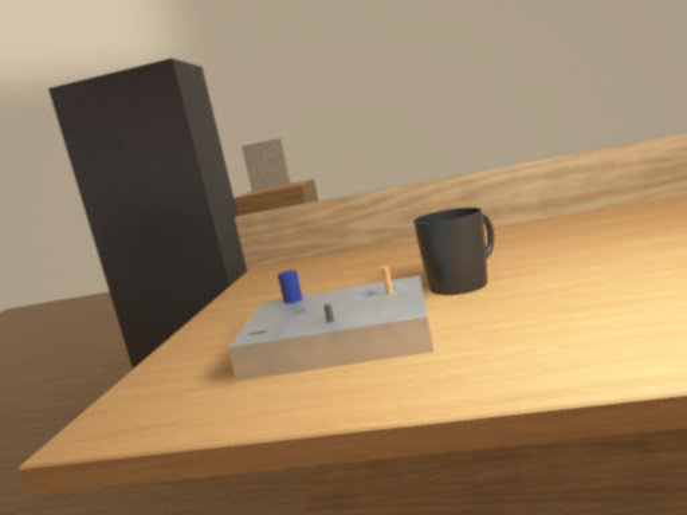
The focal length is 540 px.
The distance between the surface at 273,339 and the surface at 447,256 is 26.2 cm.
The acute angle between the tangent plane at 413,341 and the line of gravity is 0°.
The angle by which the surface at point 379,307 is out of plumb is 90°.
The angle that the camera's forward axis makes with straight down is 78°.
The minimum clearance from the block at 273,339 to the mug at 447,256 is 3.2 cm.
